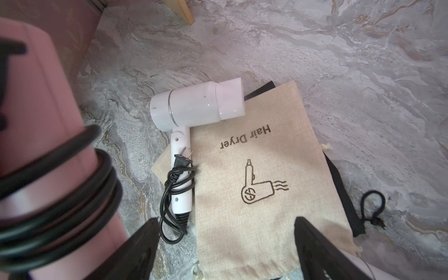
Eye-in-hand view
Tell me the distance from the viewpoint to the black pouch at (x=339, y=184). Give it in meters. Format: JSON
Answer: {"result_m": 0.208}
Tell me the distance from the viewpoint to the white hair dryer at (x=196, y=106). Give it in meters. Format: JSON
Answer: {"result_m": 0.246}
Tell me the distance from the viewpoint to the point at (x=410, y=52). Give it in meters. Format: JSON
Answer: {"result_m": 0.240}
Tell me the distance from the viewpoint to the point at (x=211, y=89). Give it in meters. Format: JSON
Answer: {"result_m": 0.244}
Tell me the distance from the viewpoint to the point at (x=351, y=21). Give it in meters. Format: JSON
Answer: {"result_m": 0.275}
